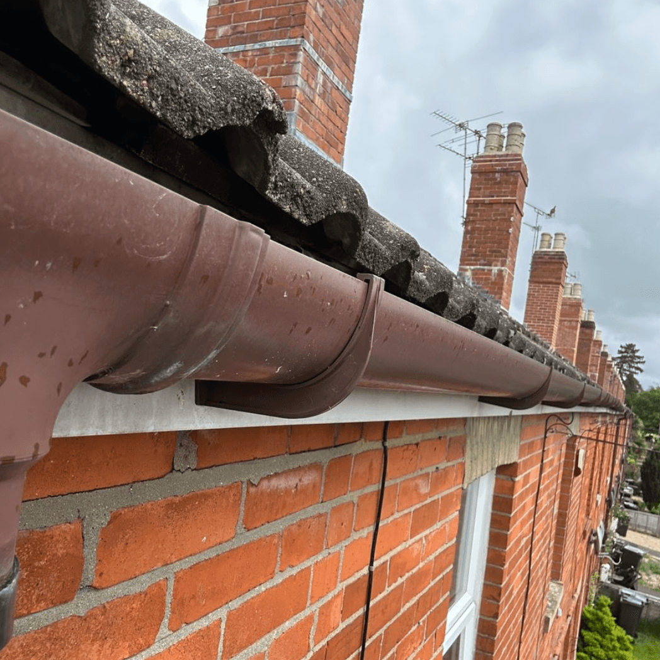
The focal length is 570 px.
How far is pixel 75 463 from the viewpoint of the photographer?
76 cm

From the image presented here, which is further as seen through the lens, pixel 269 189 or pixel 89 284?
pixel 269 189

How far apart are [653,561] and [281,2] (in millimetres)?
23652

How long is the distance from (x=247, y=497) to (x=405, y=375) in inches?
15.6

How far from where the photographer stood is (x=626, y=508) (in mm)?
26602

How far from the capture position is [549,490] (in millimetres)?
5259

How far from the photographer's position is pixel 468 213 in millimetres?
9915

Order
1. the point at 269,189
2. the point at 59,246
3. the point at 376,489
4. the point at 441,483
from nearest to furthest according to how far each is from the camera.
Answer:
the point at 59,246 < the point at 269,189 < the point at 376,489 < the point at 441,483

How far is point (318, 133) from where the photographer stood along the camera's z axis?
4096mm

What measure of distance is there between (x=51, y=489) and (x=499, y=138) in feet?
33.4

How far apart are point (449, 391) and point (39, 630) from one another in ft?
3.27

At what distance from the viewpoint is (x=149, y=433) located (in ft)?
2.88

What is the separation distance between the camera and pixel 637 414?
45656mm

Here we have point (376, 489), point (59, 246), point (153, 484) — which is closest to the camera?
point (59, 246)

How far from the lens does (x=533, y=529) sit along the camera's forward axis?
4454mm

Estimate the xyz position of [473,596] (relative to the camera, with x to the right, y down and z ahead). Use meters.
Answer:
(0.89, 1.65, 3.51)

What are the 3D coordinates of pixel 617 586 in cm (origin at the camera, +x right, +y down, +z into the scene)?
(829, 738, 1633)

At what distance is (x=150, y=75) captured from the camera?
1.73ft

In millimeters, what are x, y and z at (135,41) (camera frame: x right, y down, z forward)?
(-172, -255, 504)

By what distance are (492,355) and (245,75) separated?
100 centimetres

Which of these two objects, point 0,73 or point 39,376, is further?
point 0,73

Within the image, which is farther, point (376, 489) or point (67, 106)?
point (376, 489)

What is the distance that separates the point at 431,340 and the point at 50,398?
0.73m
